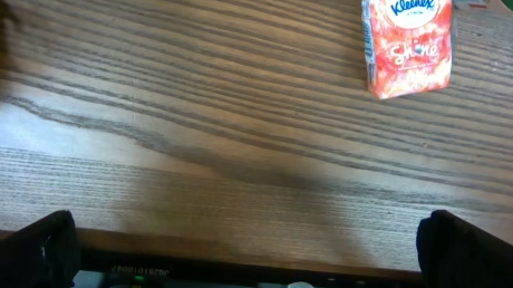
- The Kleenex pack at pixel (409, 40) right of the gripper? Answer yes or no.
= yes
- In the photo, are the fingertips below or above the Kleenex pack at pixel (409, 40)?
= below
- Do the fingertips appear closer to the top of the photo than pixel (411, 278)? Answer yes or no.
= yes
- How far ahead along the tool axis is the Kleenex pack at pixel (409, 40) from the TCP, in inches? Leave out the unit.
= 6.6
